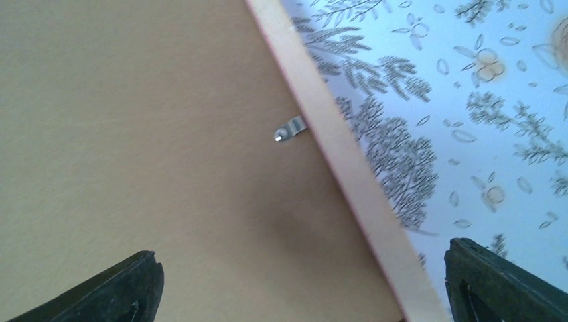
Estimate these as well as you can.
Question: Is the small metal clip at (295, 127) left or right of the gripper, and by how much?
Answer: 0.1 centimeters right

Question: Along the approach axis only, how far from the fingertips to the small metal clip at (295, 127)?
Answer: ~6.6 centimeters

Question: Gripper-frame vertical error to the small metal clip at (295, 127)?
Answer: 2.6 centimeters up

